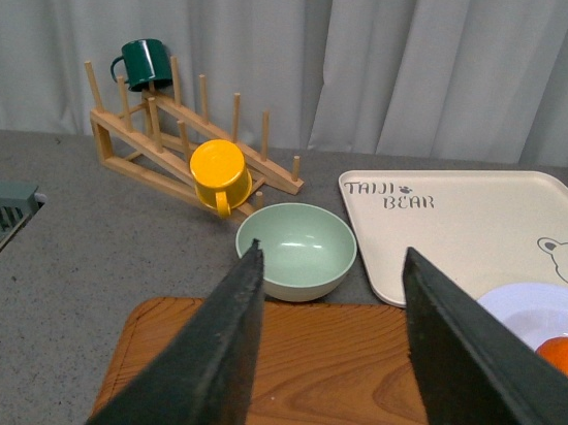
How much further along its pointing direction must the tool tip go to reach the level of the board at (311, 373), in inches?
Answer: 6.3 inches
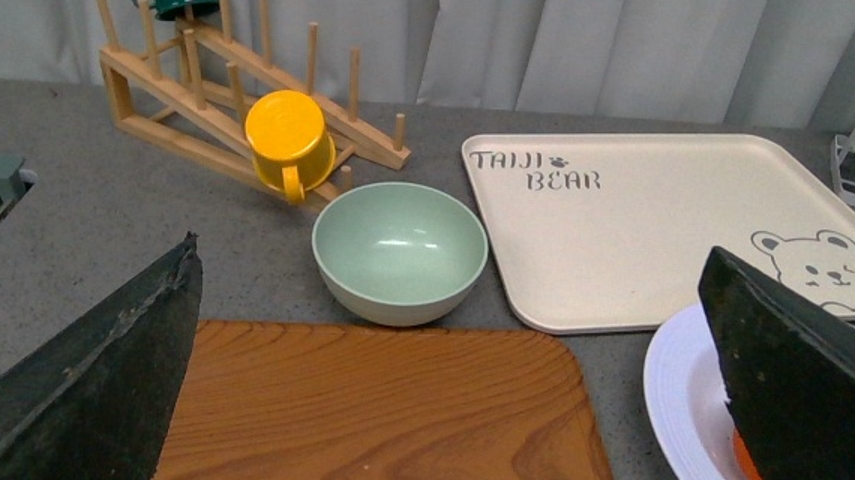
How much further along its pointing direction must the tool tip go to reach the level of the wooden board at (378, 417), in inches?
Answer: 6.6 inches
